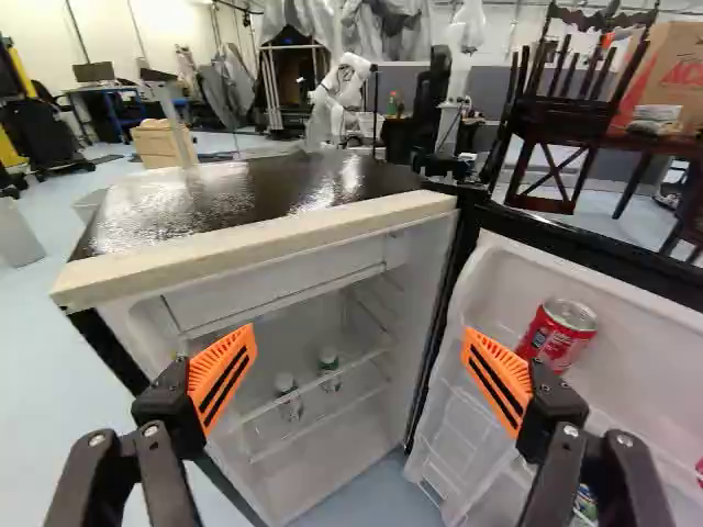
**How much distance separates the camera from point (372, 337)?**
The depth is 741 mm.

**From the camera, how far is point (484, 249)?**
Point (484, 249) sits about 341 mm away.

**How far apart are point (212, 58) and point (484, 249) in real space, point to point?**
Just about 9512 mm.

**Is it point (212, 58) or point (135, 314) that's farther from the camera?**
I think point (212, 58).

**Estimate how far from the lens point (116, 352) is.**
Roughly 247 mm.

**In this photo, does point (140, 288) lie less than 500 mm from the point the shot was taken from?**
Yes.

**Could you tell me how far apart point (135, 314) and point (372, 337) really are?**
Estimated: 566 mm.

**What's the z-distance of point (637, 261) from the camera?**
Maybe 250 mm.

